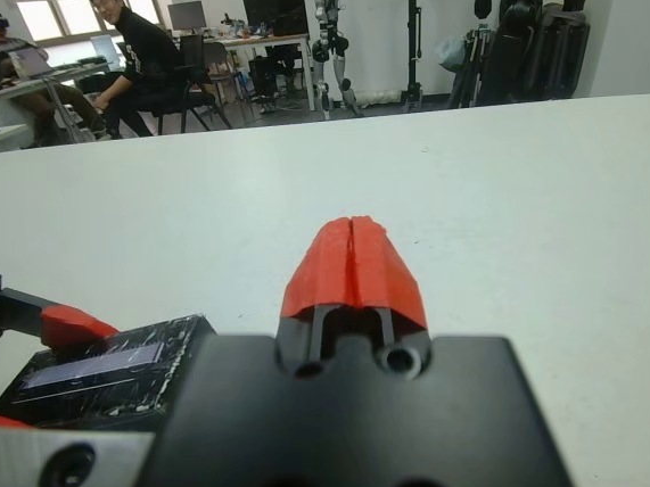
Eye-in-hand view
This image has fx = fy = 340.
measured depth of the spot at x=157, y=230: 36.5 cm
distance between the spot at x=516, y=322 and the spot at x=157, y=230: 33.9 cm
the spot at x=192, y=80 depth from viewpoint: 227.2 cm
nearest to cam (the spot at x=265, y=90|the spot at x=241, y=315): the spot at x=241, y=315
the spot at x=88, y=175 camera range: 55.2 cm
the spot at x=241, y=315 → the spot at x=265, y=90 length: 326.0 cm
